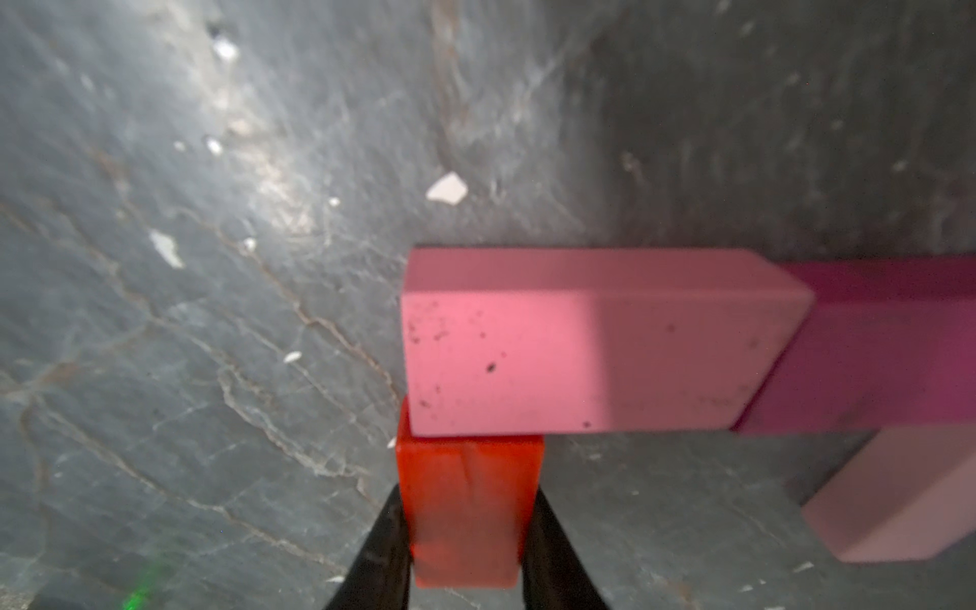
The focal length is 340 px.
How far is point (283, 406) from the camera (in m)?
0.077
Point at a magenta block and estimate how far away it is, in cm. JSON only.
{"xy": [872, 359], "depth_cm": 5.6}
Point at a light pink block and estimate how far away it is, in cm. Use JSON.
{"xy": [580, 343], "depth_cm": 5.2}
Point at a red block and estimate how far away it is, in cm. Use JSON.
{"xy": [465, 528], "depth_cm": 7.9}
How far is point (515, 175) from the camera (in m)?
0.053
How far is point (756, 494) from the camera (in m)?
0.107
